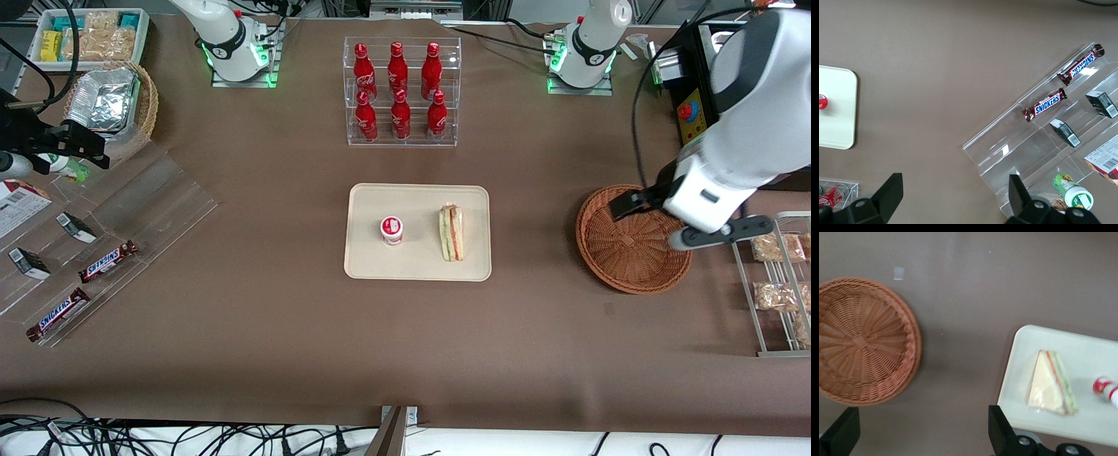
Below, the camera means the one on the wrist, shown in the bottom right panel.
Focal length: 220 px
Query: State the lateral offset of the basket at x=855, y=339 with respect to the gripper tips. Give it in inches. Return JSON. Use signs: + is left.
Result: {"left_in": 7.3}
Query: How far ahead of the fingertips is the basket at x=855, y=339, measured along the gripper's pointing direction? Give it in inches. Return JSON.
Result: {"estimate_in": 14.3}
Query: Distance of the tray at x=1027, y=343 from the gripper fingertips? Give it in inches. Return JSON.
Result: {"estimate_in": 17.3}
